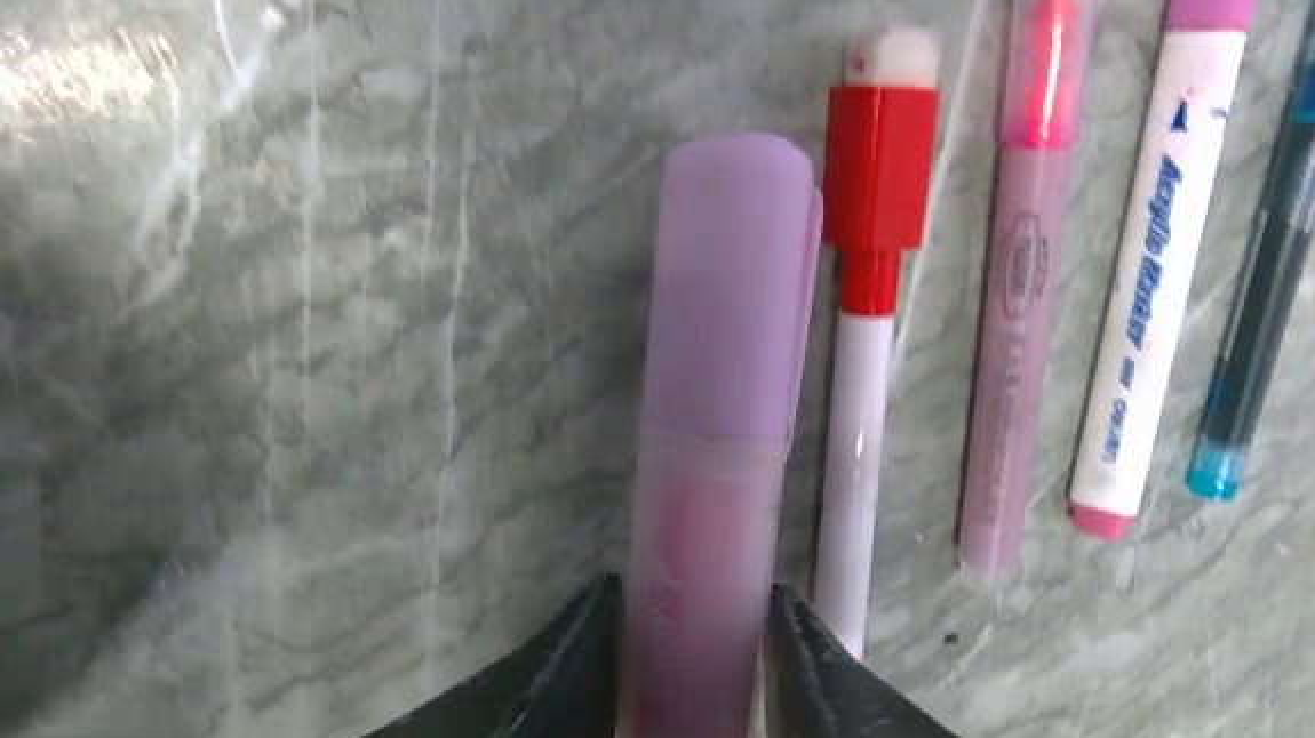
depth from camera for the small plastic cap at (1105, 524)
around 179mm
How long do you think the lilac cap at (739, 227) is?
around 40mm
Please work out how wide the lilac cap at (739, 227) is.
around 22mm
